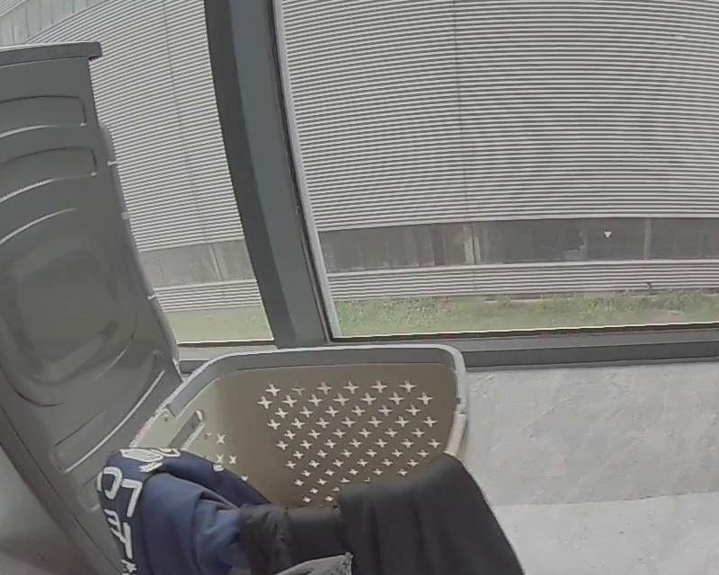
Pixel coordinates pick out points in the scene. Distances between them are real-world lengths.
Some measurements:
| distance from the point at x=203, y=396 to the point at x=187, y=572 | 0.267 m. |
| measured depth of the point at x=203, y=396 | 0.666 m. |
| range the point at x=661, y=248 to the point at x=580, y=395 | 0.425 m. |
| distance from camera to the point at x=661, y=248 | 0.972 m. |
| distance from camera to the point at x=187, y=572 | 0.432 m. |
